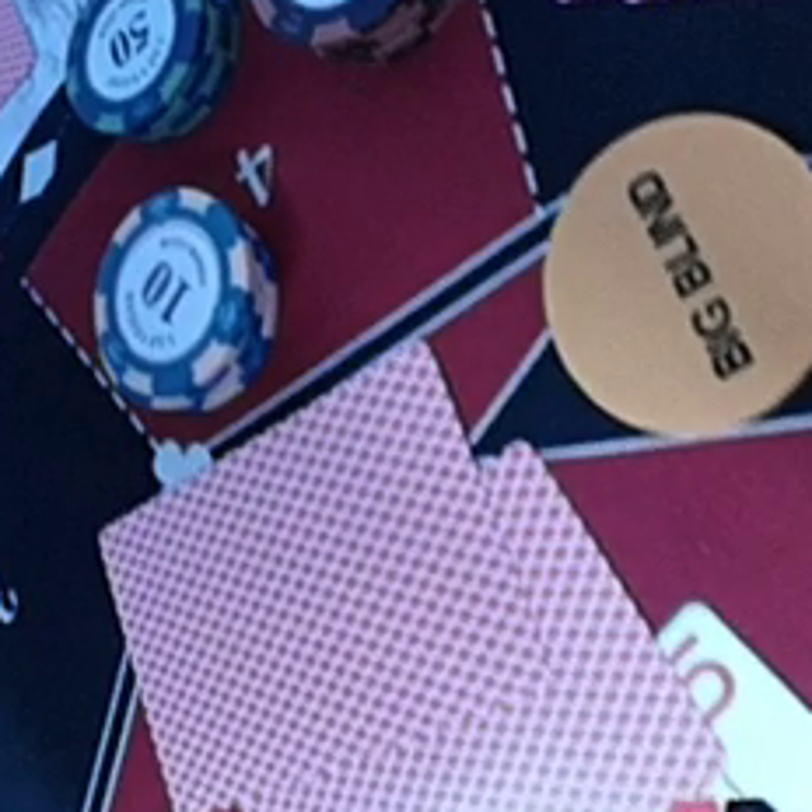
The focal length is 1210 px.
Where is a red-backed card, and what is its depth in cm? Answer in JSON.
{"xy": [323, 607], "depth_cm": 21.0}
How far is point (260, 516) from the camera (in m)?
0.223
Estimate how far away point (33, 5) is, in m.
0.302
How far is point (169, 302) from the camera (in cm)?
22.9
